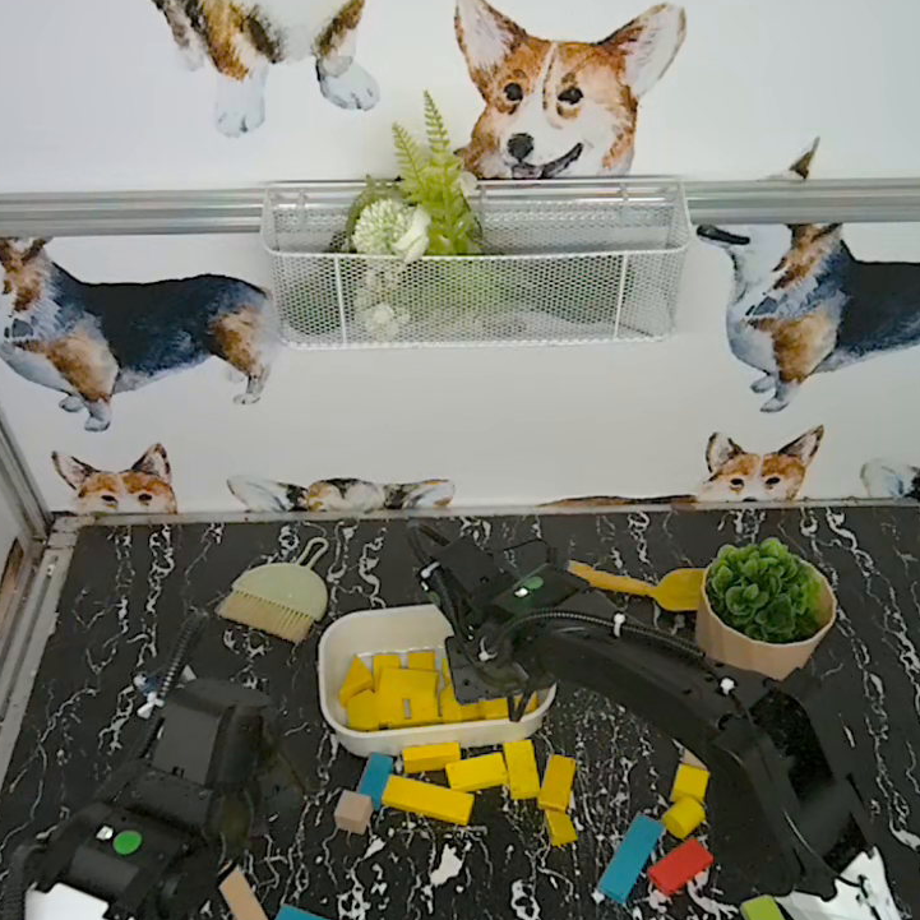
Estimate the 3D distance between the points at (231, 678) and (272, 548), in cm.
20.1
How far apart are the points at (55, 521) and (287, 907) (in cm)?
66.0
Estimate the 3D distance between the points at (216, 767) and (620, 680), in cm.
28.1
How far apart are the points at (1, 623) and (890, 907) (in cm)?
103.4
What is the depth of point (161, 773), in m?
0.59
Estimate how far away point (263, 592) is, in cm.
115.7
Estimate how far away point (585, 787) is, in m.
0.99
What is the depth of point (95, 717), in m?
1.06
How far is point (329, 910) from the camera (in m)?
0.90
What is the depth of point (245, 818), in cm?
66.5
